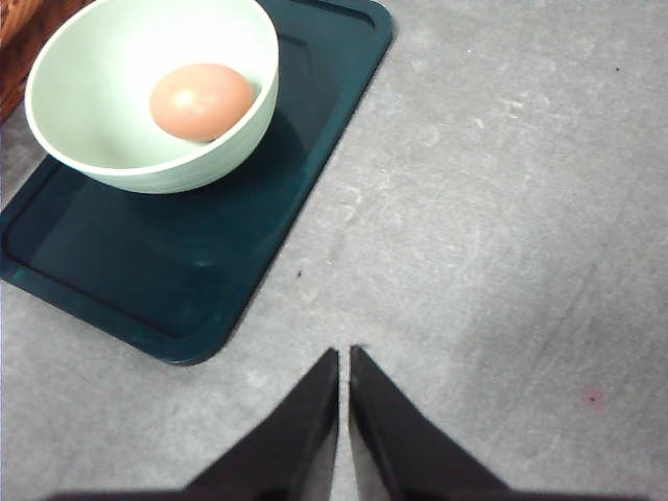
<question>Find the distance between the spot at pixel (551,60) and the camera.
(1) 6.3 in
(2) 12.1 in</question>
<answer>(2)</answer>
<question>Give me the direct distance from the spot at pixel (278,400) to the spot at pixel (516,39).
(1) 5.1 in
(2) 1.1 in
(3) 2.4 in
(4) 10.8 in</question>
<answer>(4)</answer>
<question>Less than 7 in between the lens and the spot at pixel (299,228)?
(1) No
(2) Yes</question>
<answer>(1)</answer>
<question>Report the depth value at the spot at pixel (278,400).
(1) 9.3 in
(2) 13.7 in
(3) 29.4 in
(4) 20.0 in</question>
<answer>(1)</answer>
